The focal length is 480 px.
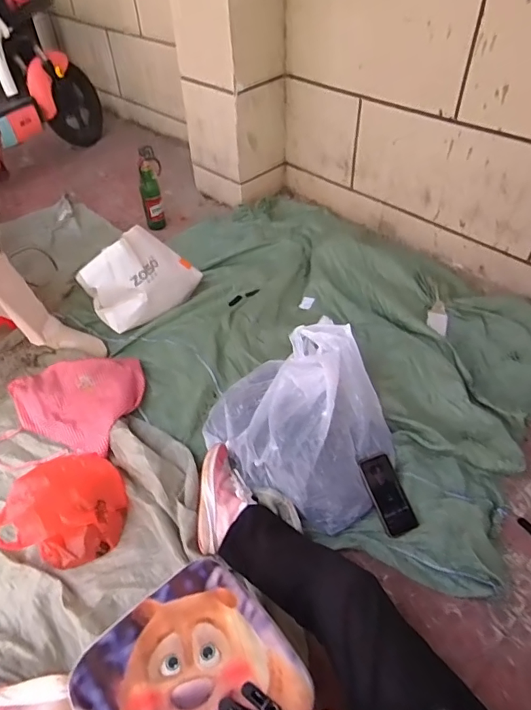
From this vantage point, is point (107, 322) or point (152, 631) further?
point (107, 322)

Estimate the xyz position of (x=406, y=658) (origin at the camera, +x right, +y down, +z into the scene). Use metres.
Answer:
(0.179, 0.385, 0.587)

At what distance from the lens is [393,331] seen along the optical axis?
4.305 feet

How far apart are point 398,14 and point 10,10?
1757 millimetres

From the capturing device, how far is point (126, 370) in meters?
1.261

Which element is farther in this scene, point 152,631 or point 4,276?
point 4,276

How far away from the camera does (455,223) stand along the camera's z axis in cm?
159.4

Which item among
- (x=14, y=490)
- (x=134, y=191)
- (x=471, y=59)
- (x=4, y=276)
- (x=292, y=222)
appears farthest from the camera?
(x=134, y=191)

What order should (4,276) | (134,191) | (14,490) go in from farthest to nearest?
1. (134,191)
2. (4,276)
3. (14,490)

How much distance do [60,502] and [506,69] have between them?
4.847 ft

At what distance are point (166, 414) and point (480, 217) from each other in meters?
1.131

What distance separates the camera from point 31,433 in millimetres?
1202

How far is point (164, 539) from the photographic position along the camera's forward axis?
37.99 inches

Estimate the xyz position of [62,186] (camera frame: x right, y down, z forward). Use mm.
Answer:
(-936, -771, 2230)

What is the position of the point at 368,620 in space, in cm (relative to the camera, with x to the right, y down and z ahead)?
(13.7, 35.5, 62.1)

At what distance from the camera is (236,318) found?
141.3 cm

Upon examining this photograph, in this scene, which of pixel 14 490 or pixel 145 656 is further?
pixel 14 490

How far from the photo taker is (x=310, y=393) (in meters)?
1.045

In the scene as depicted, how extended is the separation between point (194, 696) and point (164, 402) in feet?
2.506

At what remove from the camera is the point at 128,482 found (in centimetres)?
106.3

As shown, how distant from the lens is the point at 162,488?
1.024m

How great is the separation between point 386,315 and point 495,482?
53.5cm

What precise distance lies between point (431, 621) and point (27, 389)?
3.610ft
